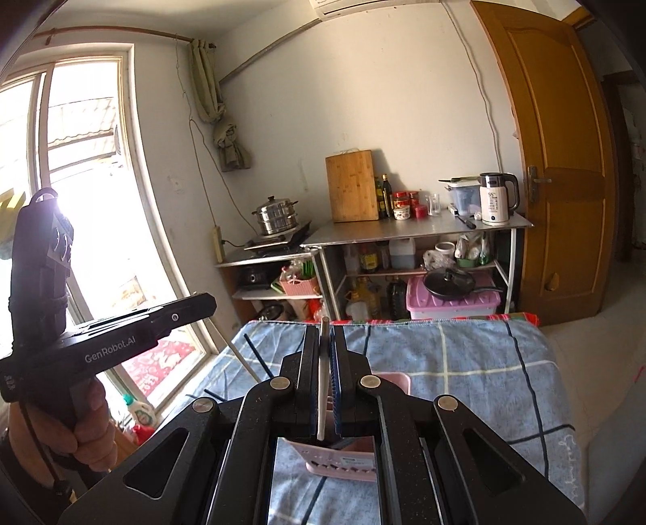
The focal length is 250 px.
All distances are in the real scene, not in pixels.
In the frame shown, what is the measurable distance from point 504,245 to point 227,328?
1.879 metres

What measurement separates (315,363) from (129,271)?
436.7cm

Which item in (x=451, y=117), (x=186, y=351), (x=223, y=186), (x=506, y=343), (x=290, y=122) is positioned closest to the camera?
(x=506, y=343)

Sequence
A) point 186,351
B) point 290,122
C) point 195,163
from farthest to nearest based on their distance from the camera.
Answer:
point 186,351 → point 290,122 → point 195,163

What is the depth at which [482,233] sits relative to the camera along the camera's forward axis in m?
1.226

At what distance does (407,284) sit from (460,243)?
1.516 ft

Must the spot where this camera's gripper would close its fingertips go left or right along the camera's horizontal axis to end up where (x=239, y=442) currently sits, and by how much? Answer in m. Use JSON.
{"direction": "left", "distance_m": 0.023}

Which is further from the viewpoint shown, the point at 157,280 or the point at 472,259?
the point at 157,280

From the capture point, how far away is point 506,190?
856 millimetres

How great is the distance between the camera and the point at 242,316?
176.1cm

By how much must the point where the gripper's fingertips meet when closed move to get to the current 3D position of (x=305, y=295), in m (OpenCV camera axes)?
(-0.095, 0.103, 1.309)

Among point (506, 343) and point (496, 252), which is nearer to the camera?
point (506, 343)

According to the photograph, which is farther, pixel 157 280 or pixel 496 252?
pixel 157 280

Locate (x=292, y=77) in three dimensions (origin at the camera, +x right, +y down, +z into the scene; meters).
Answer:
(-0.200, -1.331, 1.317)

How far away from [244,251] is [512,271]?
159.5 centimetres

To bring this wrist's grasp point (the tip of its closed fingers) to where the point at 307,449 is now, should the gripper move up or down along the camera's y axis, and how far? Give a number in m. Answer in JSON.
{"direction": "down", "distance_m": 0.174}

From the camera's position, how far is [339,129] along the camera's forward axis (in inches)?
55.28

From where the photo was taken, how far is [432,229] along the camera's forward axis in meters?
1.103

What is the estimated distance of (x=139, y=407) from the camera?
35.94 inches

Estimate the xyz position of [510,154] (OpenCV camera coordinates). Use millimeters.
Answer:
(1168, -718, 1074)

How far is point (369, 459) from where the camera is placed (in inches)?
8.48

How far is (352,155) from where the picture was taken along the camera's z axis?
1.418 meters

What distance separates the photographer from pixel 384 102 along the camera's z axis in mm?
1232

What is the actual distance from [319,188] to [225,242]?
2.403ft

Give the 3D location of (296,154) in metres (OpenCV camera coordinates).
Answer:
(-0.172, -0.796, 1.567)

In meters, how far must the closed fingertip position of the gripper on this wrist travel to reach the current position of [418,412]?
0.072

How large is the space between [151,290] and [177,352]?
1937mm
